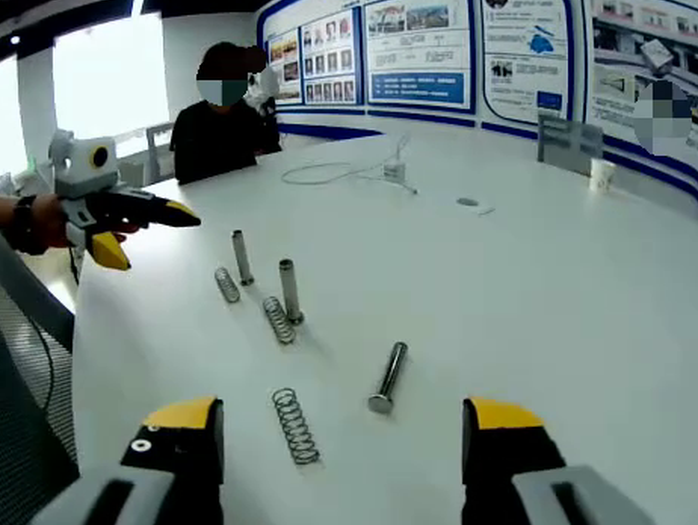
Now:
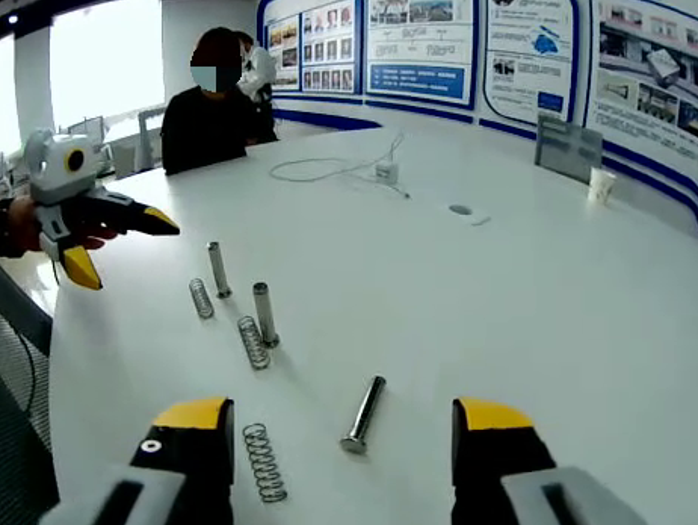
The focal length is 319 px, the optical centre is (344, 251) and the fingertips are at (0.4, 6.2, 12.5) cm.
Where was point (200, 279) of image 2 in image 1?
[224, 267]
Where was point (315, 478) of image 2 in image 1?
[343, 439]
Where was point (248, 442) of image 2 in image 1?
[278, 407]
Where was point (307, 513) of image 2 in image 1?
[336, 476]
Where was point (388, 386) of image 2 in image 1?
[409, 352]
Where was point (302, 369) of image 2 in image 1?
[326, 343]
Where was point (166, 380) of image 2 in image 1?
[193, 362]
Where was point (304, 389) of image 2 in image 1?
[329, 360]
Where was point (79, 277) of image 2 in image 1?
[107, 260]
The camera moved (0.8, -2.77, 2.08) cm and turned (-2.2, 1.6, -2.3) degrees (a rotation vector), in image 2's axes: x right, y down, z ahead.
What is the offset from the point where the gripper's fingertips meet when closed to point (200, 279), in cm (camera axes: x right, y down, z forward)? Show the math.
In image 1: (224, 267)
Lens distortion: small
With the camera's turn undone = (224, 267) rotated by (2.2, -1.6, 2.3) degrees = (214, 250)
Disparity in y = 250 - 279 = -29 px
Pixels from centre = 250 - 251 = -1 px
Depth = (focal length * move down - pixels from centre * move ahead) / disparity = (319 * (-2.77) - (-1) * 2.08) / (-29) = (-883.63 - (-2.08)) / (-29) = -881.55 / (-29) = 30.4 cm
Right of the camera: about -14.8 cm
Down from the camera: about 2.8 cm
From the fingertips = (right, down, depth) - fingertips = (-14.8, 2.8, 30.4) - (0.4, 6.2, 12.5) = (-15.2, -3.4, 17.9) cm
Between the fingers? no
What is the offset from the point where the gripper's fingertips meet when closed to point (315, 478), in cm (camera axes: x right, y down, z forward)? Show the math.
In image 1: (343, 439)
Lens distortion: too large to triangulate
Depth by eye: about 15.6 cm
Right of the camera: about -1.8 cm
Down from the camera: about 13.6 cm
From the fingertips = (right, down, depth) - fingertips = (-1.8, 13.6, 15.6) - (0.4, 6.2, 12.5) = (-2.2, 7.4, 3.1) cm
Between the fingers? no
